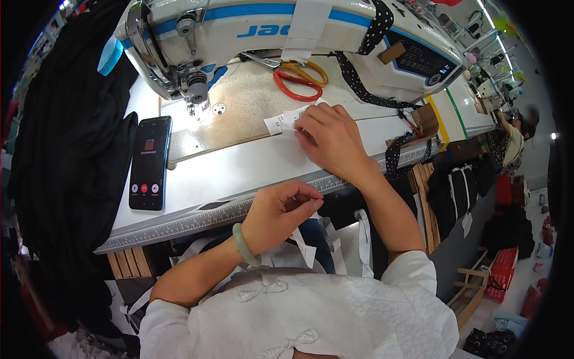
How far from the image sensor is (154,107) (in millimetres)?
273

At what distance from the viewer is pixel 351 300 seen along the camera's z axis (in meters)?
0.209

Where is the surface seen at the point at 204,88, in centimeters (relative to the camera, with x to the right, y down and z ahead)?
(-7.9, -10.1, 16.3)

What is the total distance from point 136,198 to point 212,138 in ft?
0.553

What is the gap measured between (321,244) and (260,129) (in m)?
0.358

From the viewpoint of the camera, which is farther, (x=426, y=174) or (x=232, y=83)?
(x=426, y=174)

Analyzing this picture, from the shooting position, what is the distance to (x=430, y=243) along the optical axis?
2.155ft

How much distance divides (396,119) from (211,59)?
39.5 centimetres

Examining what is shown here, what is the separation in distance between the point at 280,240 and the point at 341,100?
0.285 m

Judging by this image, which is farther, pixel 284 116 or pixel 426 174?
pixel 426 174

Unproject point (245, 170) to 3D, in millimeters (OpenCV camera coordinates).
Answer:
(-54, -22, 285)

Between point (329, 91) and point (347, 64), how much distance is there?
0.069m

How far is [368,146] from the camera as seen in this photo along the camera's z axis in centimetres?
32.6

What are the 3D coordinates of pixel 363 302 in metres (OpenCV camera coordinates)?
(0.120, 0.169, 0.206)

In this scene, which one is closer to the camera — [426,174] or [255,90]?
[255,90]

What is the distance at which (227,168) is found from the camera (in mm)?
282

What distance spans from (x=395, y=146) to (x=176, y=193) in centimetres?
40.8

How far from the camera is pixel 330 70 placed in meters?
0.338

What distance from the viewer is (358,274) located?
617 mm

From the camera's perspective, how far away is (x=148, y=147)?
251 mm

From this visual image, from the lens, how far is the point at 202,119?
28.3 cm
